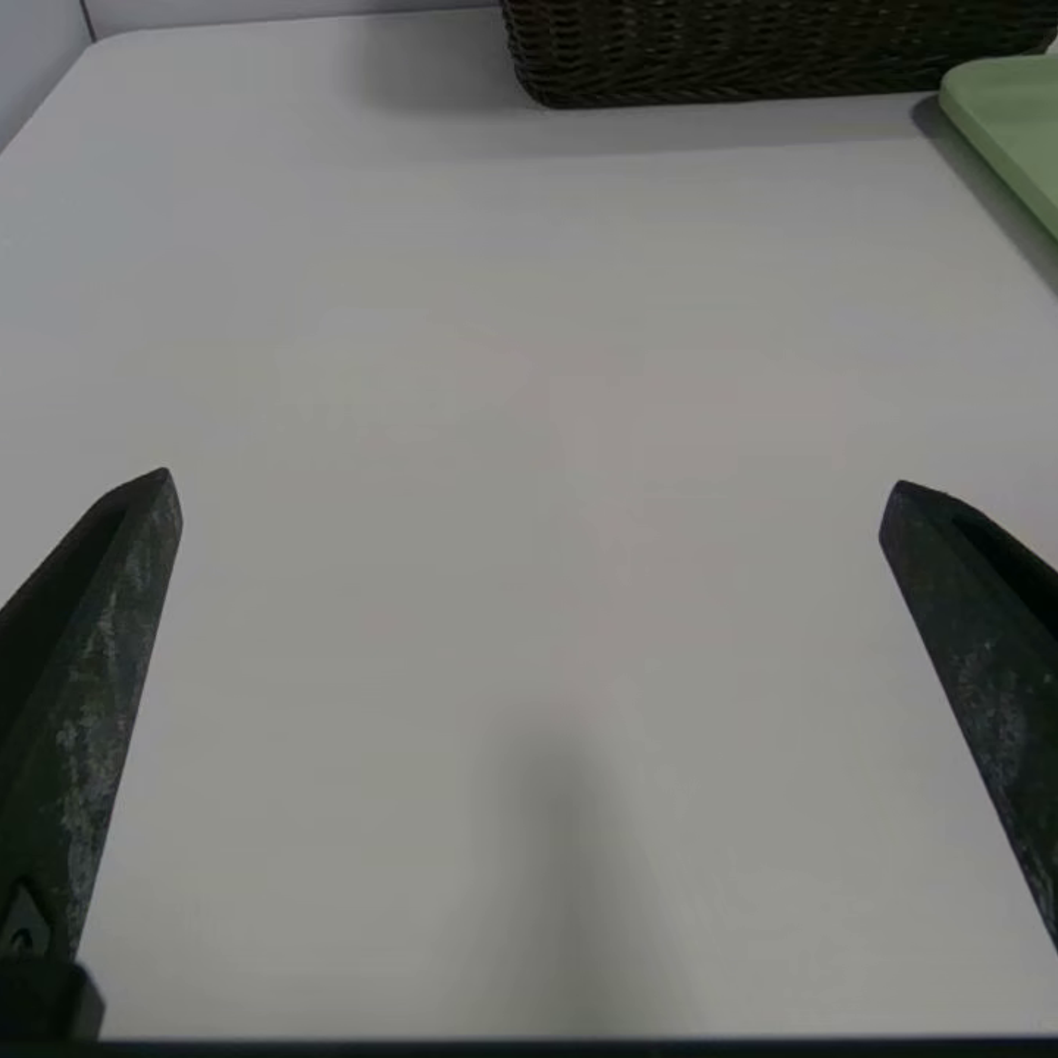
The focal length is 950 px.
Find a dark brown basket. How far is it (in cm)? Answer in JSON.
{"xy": [609, 53], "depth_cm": 41.3}
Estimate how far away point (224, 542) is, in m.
0.25
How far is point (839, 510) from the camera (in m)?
0.25
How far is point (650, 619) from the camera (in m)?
0.23
